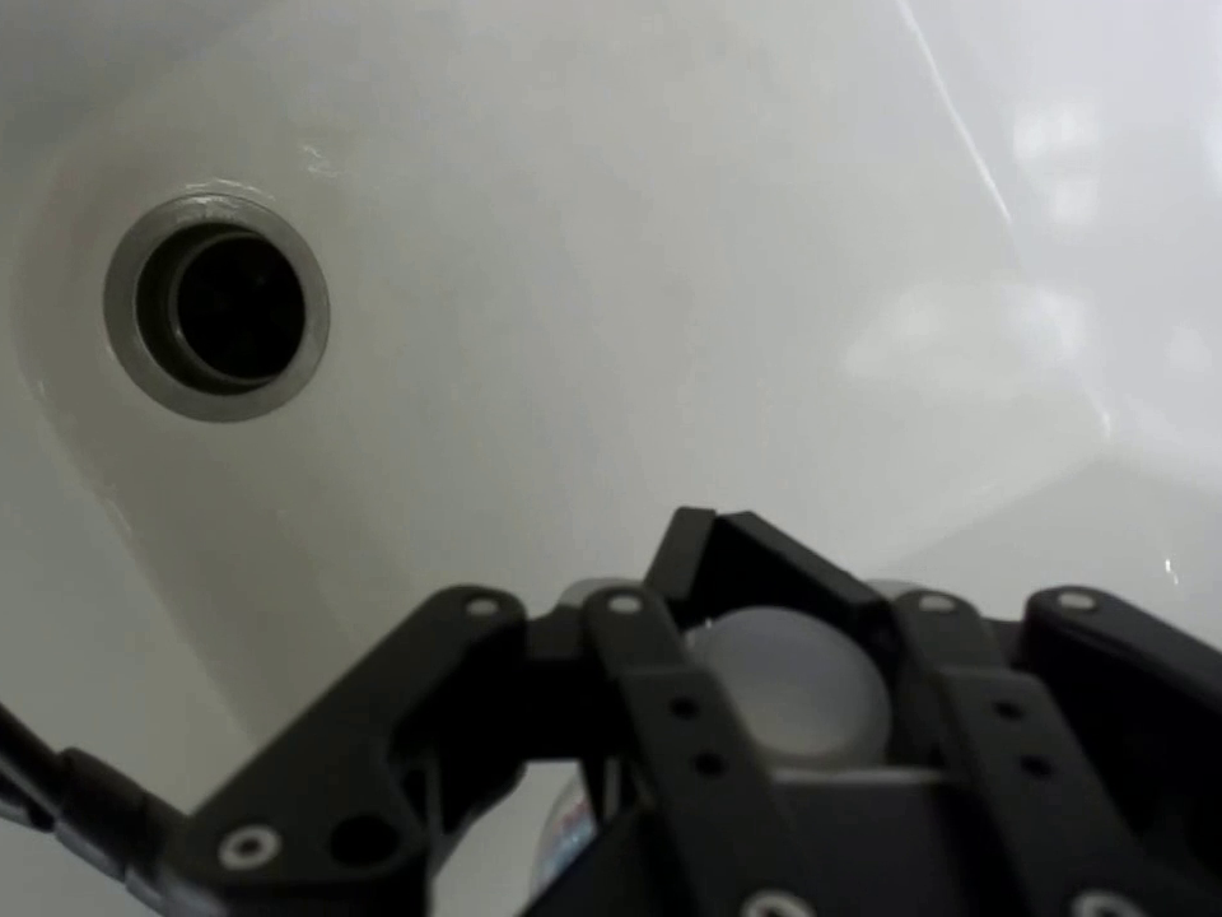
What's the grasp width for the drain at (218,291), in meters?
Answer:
0.114m
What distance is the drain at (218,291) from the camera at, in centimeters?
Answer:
47.0cm
